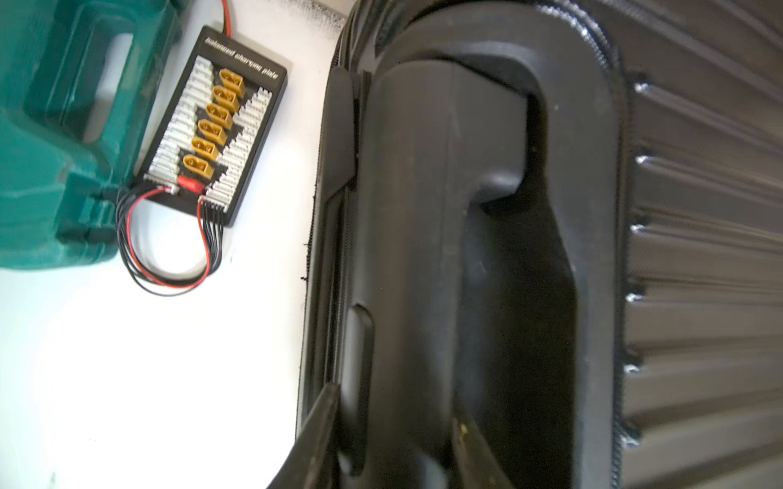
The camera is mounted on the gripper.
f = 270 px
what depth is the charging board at Close to 8.3 in.
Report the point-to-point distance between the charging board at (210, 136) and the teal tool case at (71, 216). Just about 3.7 in.
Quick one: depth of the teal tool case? Maybe 6.4 in.
